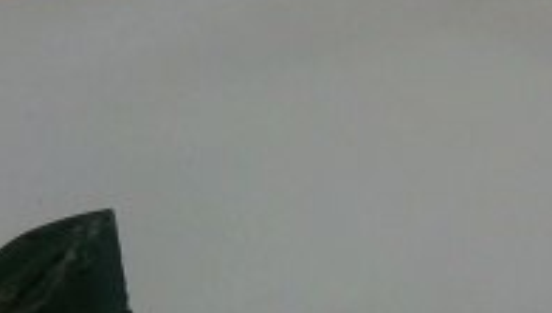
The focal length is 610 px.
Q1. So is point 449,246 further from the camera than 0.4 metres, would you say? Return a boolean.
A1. False

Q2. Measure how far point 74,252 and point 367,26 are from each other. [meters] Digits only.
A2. 0.242

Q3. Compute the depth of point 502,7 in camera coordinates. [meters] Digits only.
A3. 0.298

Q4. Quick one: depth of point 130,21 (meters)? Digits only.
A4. 0.338

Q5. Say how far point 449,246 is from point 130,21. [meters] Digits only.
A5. 0.223

